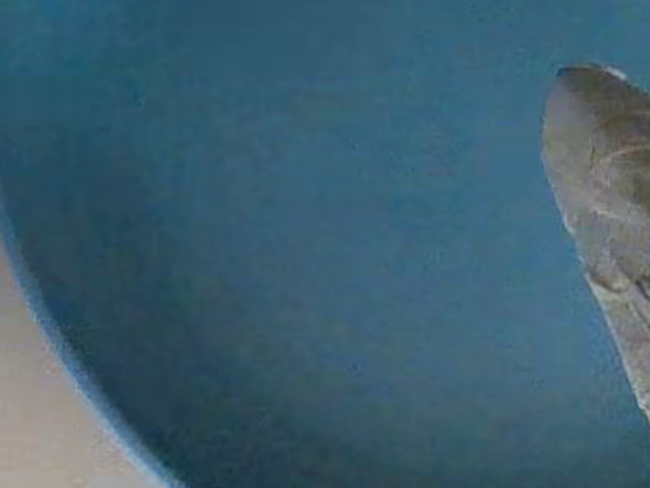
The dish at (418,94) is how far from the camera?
Its depth is about 221 mm.
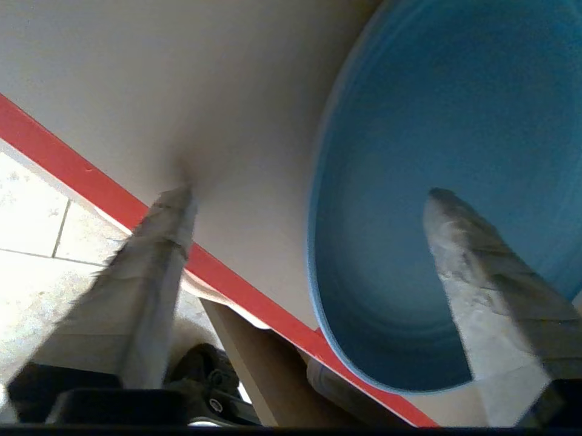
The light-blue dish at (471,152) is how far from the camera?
Its depth is about 177 mm.
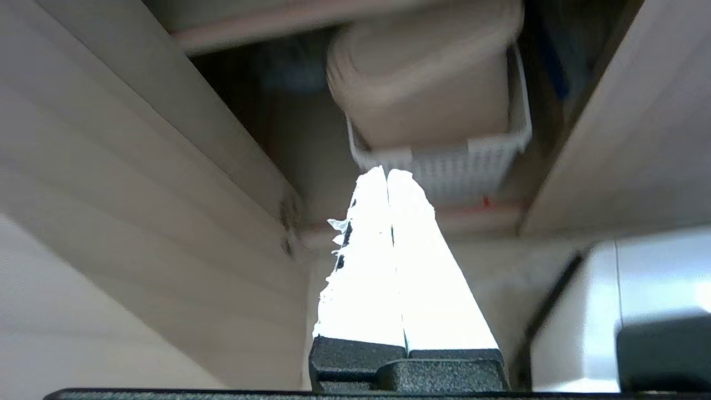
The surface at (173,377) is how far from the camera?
Its depth is about 341 mm.
